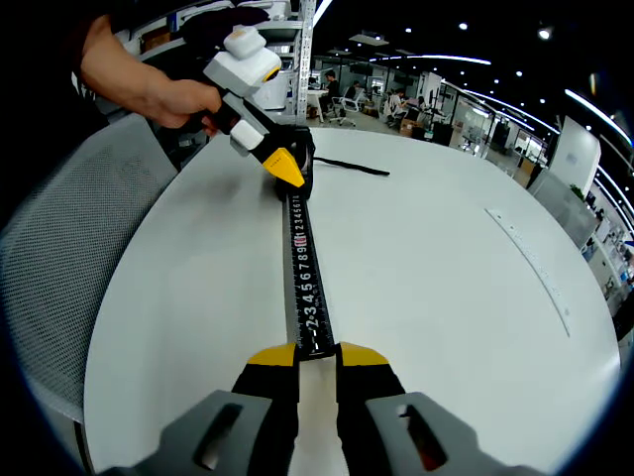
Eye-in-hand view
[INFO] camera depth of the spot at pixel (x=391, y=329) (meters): 0.146
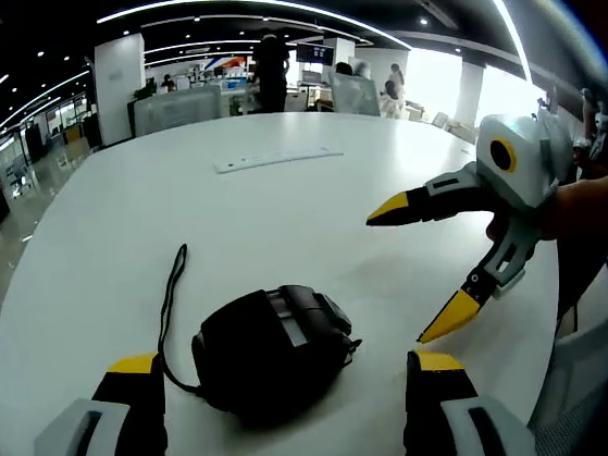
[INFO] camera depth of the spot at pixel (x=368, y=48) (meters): 4.845
